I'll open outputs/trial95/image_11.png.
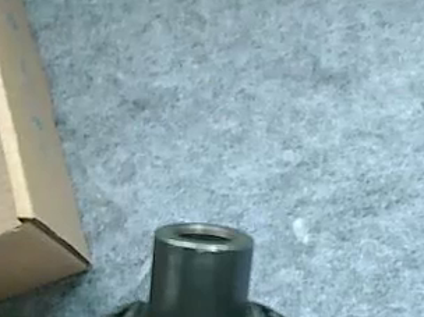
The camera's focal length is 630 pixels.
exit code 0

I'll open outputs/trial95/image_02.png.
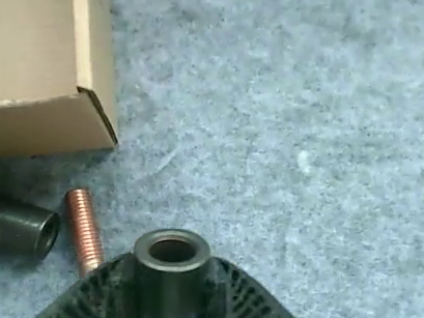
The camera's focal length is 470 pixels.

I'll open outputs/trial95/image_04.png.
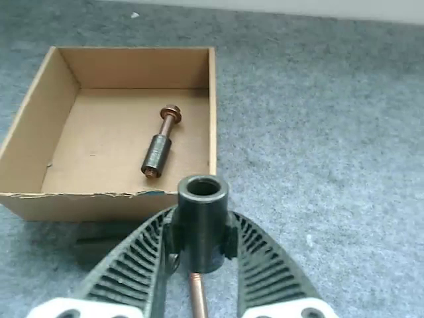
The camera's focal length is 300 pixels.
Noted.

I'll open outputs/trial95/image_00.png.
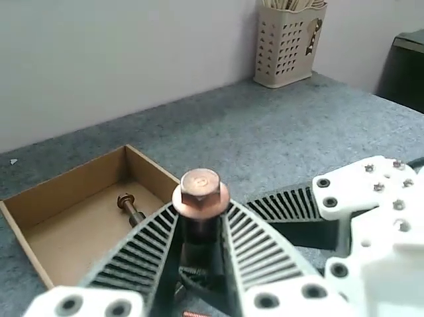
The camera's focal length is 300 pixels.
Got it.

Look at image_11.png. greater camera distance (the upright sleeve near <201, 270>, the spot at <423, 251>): the spot at <423, 251>
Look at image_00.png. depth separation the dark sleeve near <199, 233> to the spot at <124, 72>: 37 centimetres
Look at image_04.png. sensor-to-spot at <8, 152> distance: 21 centimetres
